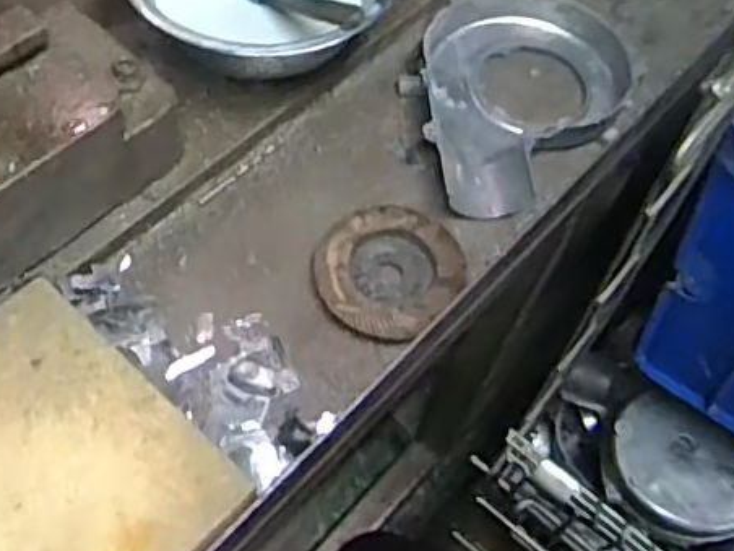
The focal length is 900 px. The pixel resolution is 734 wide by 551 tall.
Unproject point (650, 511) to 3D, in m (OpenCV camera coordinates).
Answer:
(0.239, 0.199, 0.790)

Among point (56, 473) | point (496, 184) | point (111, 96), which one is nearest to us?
point (56, 473)

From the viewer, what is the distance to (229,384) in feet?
1.743

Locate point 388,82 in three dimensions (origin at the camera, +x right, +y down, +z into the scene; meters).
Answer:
(0.016, -0.147, 0.679)

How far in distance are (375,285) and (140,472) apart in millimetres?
194

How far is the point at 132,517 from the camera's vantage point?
44.4 centimetres

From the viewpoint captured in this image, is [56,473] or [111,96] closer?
[56,473]

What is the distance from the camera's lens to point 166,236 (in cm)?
58.2

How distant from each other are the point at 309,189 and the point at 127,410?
20.9 cm

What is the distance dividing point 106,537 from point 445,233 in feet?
0.917

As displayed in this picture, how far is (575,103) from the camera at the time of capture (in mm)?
683

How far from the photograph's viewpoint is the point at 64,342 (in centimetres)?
49.1

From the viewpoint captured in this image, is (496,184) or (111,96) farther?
(496,184)

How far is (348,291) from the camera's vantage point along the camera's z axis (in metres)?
0.562

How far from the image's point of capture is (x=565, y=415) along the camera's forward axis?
36.55 inches

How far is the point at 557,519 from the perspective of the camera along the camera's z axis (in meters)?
0.825

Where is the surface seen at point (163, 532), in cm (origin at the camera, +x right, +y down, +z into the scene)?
(-10.0, 12.5, 44.1)

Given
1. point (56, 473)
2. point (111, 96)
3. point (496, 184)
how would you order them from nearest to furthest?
point (56, 473)
point (111, 96)
point (496, 184)

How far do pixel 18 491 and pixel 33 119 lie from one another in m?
0.200

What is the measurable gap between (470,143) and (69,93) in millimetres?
285

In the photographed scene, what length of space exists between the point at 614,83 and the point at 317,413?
0.345m

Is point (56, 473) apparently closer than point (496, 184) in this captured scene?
Yes

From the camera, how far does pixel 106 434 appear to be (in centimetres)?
46.5
